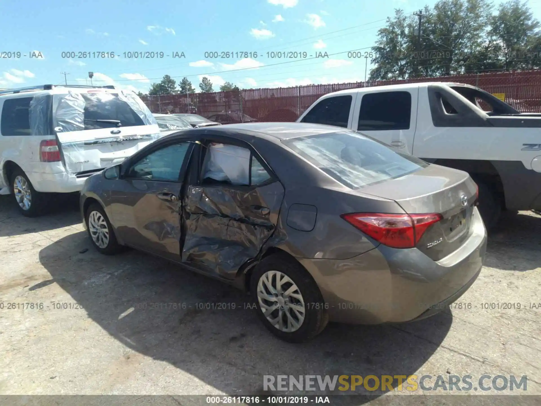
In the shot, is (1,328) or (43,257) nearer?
(1,328)

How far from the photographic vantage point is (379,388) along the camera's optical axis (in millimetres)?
2434

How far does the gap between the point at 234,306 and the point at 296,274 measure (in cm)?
108

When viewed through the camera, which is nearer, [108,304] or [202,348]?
[202,348]

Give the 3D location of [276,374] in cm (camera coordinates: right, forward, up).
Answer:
(4, 259, -117)

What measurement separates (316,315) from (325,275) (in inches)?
13.0

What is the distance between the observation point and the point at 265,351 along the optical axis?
283 centimetres

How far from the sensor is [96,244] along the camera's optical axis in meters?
4.75

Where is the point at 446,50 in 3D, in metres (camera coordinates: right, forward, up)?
(15.73, 33.97, 13.64)

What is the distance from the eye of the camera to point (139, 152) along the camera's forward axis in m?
4.09

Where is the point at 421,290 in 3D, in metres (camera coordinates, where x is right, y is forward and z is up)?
(0.95, 2.39, -0.55)

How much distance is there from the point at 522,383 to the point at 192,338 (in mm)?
2316

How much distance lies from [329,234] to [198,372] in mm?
1317

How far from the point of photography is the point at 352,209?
242 cm

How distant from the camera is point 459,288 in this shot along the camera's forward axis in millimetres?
2643

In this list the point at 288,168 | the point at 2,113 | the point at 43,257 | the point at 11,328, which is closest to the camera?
the point at 288,168

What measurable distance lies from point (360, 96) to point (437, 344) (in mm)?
3831

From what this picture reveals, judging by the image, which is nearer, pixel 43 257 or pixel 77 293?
pixel 77 293

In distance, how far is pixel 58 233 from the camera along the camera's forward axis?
5.69m

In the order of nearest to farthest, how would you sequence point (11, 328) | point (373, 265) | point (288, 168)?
point (373, 265)
point (288, 168)
point (11, 328)

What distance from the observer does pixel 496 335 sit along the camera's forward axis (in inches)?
114

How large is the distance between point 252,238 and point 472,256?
1614 millimetres

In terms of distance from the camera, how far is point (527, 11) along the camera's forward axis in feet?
101
